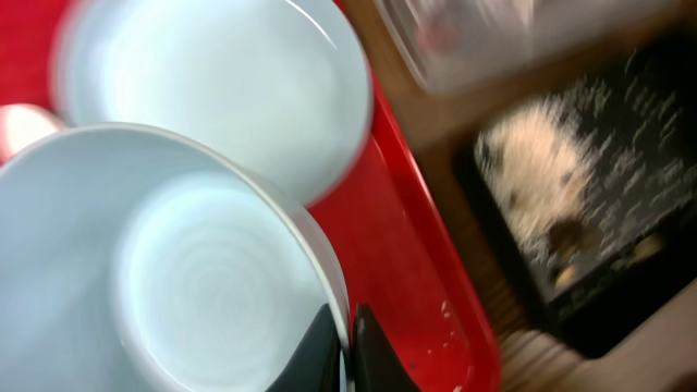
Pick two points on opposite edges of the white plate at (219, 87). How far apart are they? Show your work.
Physical span ≈ 18.9 cm
Edges: (71, 18), (368, 120)
Span in pixels = √((368 − 71)² + (120 − 18)²) = 314 px
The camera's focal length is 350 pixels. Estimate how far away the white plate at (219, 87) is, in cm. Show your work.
Distance from the camera = focal length × physical span / span in pixels = 350 × 18.9 / 314 = 21.1 cm
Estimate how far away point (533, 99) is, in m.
0.295
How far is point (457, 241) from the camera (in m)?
0.268
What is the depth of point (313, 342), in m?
0.071
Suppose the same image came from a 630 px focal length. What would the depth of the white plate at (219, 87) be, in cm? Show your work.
Distance from the camera = focal length × physical span / span in pixels = 630 × 18.9 / 314 = 37.9 cm
